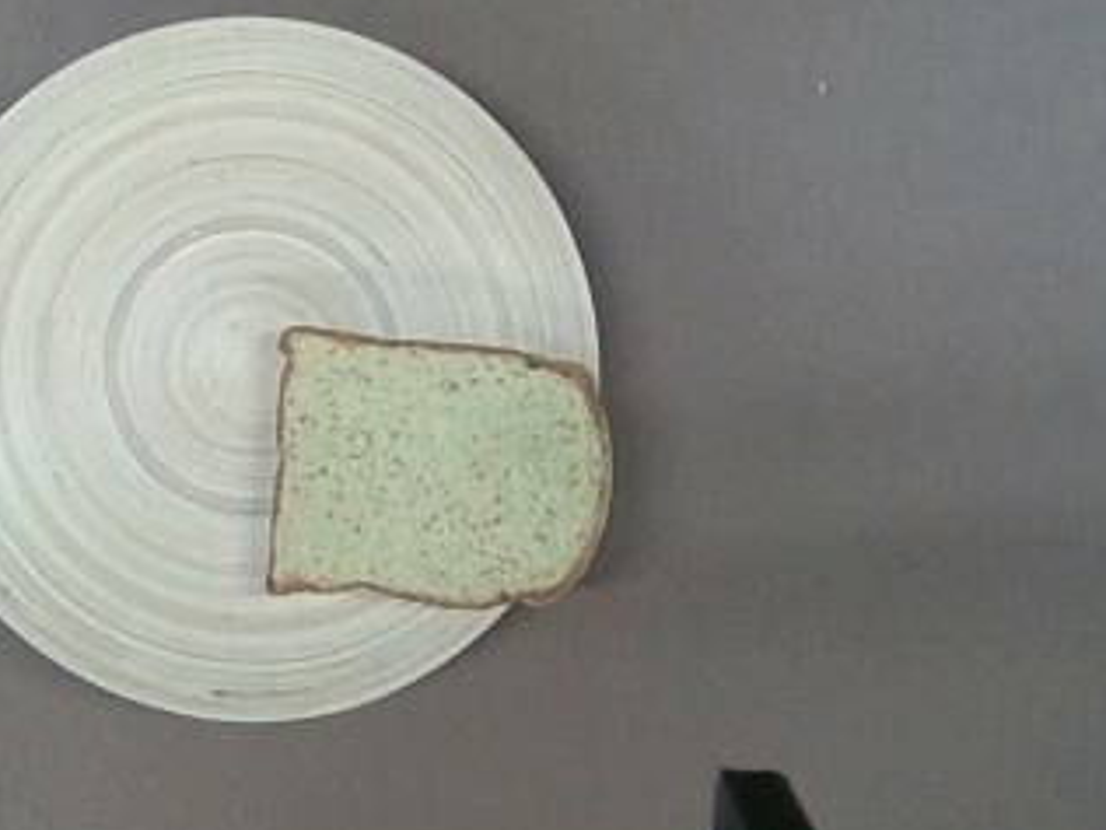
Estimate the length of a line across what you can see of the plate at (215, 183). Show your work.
True size ≈ 30.7 cm
Edge pixels: (102, 687), (365, 38)
Size in the image = sqrt((365 - 102)^2 + (687 - 38)^2) = 700 px
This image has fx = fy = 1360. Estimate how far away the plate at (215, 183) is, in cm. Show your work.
Distance = focal length * true size / size in the image = 1360 * 30.7 / 700 = 59.6 cm
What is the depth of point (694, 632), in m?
0.630
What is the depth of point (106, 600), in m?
0.597
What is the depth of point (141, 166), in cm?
59.1
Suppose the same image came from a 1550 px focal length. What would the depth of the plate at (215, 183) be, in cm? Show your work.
Distance = focal length * true size / size in the image = 1550 * 30.7 / 700 = 68.0 cm
